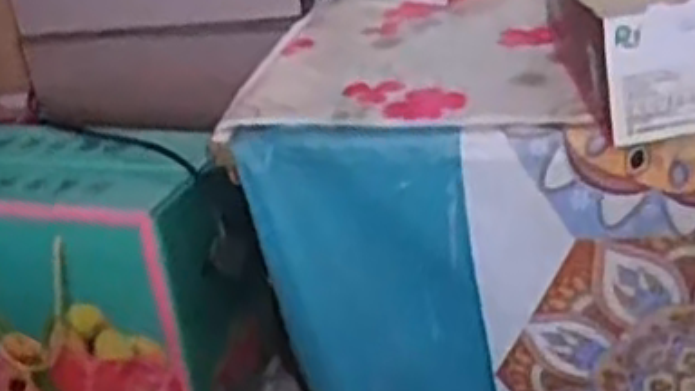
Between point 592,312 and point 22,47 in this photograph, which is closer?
point 592,312

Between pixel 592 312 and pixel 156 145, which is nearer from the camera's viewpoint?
pixel 592 312

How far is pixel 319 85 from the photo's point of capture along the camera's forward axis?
0.98 metres

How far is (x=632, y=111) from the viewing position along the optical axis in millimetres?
803

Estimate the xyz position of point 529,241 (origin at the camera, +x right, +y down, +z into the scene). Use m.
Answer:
(0.135, 0.034, 0.874)

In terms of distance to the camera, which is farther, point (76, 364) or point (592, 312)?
point (76, 364)

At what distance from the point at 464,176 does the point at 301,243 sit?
0.459 ft

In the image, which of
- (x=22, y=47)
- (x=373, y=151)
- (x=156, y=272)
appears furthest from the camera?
(x=22, y=47)

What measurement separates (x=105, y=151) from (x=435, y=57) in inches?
12.67

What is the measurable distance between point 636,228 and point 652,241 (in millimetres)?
16

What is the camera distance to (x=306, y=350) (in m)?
0.95

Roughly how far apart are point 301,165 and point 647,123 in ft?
0.83

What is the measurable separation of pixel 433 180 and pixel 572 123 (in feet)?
0.36

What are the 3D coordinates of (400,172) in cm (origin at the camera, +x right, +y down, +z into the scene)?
(3.9, -1.6, 85.8)

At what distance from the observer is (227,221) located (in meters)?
1.01

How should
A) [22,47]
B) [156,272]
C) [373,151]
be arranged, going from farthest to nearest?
[22,47] > [156,272] > [373,151]

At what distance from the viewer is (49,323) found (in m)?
1.05

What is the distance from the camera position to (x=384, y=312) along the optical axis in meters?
0.92

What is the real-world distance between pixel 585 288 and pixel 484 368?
11.5cm

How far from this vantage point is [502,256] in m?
0.89

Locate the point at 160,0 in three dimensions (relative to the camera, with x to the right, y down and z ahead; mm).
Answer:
(-183, -190, 1156)

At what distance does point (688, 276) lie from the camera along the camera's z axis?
34.03 inches

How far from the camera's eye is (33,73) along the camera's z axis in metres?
1.23
